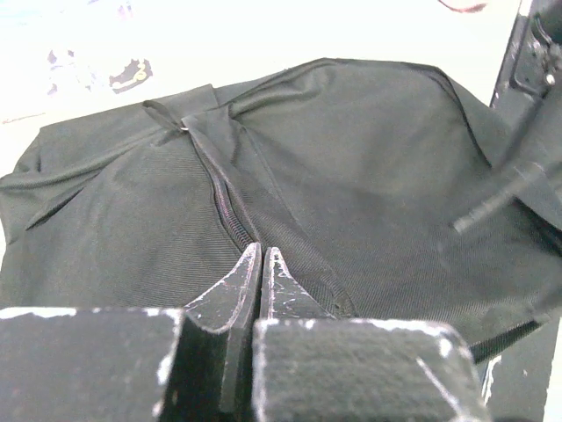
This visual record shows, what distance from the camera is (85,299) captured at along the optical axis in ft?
0.816

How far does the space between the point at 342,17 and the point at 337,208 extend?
0.269 meters

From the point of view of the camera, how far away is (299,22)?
0.399 m

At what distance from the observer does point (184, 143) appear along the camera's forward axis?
282 millimetres

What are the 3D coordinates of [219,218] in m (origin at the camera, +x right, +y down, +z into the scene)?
(-0.043, 0.004, 0.246)

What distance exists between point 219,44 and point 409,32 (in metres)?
0.228

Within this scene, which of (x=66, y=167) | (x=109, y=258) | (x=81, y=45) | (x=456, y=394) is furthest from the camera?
(x=81, y=45)

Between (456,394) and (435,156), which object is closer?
(456,394)

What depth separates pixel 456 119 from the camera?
321 millimetres

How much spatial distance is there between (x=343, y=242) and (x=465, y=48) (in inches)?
12.82

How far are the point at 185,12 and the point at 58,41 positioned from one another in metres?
0.131

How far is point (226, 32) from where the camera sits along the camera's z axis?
38.1 cm

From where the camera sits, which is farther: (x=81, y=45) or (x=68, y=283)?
(x=81, y=45)

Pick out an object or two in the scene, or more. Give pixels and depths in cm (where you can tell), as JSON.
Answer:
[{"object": "zipper", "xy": [224, 201]}, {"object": "fabric", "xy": [369, 158], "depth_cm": 30.4}]

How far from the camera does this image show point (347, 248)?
0.250 metres

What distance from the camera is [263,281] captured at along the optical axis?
0.103 meters

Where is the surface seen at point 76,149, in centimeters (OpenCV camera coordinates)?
(-17.7, -5.5, 29.7)

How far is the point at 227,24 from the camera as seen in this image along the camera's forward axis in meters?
0.382
